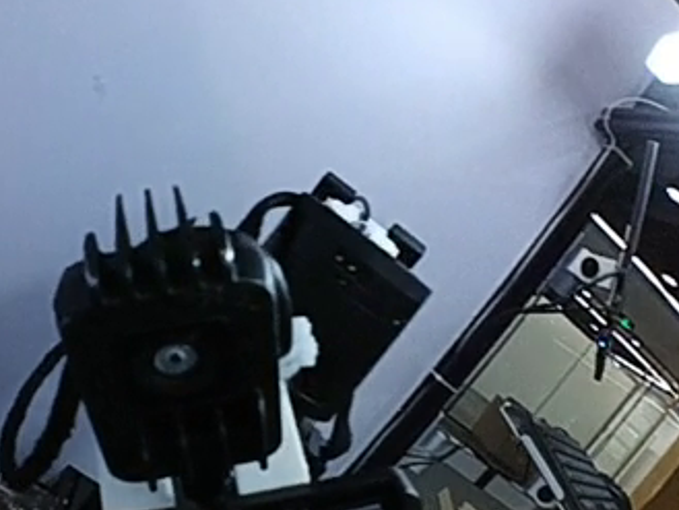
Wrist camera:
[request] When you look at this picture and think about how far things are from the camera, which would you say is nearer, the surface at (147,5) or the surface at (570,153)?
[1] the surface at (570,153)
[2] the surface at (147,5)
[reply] 2
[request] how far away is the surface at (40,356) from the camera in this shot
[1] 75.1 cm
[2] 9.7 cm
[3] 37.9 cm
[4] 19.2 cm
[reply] 1
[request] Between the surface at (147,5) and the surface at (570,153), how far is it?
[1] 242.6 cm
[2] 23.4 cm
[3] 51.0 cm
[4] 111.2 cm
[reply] 3
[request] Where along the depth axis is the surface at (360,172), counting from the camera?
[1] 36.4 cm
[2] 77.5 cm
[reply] 2
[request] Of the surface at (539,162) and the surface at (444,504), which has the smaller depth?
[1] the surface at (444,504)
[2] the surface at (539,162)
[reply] 2
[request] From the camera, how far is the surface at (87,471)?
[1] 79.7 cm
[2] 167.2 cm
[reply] 1
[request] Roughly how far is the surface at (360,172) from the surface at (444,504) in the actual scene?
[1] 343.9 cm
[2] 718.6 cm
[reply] 1
